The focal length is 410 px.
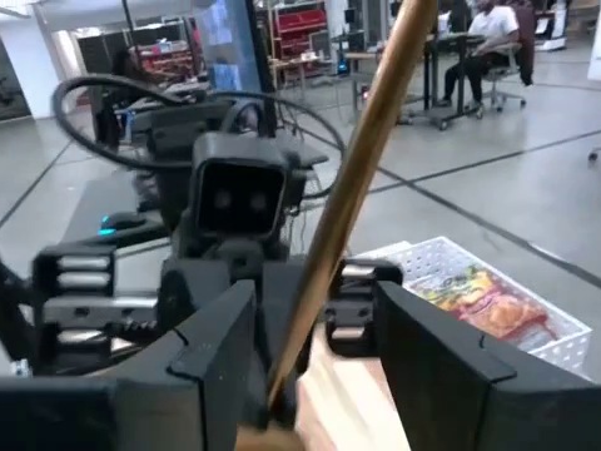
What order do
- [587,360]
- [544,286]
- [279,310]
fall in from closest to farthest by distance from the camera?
1. [279,310]
2. [587,360]
3. [544,286]

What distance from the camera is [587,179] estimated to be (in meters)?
3.28

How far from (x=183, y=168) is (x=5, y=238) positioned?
3939mm

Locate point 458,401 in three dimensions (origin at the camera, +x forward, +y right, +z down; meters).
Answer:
(0.067, 0.026, 0.029)

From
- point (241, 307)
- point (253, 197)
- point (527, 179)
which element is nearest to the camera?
point (241, 307)

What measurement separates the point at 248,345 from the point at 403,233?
289.0 cm

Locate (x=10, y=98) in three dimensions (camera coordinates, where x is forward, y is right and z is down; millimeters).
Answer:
(5460, -4051, -1775)

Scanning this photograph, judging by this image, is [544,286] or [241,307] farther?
[544,286]

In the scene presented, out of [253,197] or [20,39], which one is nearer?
[253,197]

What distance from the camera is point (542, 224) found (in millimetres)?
2778

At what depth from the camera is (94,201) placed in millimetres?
1319

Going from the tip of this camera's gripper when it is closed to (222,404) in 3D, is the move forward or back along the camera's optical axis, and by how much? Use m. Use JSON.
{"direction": "back", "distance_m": 0.038}

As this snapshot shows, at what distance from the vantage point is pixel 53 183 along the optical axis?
4.45 metres

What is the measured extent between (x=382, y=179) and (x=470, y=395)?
151.53 inches

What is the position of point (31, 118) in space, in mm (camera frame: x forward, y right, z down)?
(5779, -3958, -1576)

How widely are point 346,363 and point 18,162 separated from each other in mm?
5740

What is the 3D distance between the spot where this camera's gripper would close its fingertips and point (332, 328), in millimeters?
128

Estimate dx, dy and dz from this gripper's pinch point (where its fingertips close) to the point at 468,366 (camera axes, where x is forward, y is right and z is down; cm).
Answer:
(-4.5, 2.2, 0.3)

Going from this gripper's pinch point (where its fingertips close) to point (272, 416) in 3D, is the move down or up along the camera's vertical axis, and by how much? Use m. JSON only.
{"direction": "down", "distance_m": 0.043}

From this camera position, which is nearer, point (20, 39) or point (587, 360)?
point (587, 360)

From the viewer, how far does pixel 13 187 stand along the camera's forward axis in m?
4.28

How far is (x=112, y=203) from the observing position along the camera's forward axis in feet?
4.20

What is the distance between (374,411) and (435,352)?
1.872 ft

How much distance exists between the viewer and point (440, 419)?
2.89 inches

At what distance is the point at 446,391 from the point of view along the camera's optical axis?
2.78 inches

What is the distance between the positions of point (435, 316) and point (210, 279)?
11.5 cm

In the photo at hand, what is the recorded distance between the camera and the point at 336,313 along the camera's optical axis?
0.741 feet
